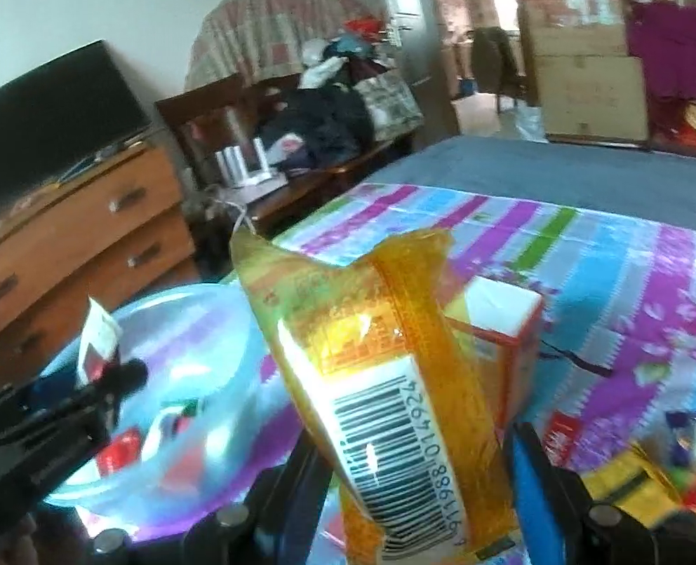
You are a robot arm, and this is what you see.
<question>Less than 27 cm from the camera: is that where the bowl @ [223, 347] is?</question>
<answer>No</answer>
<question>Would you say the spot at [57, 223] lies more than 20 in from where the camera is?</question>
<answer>Yes</answer>
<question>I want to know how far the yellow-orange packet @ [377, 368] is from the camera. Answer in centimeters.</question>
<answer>9.8 cm</answer>
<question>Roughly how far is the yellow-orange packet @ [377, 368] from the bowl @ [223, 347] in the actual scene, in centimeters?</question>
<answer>50.0 cm</answer>
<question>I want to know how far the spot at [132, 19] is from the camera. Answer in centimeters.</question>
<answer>138.0 cm</answer>
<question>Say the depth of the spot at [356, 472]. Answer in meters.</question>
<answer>0.098 m</answer>
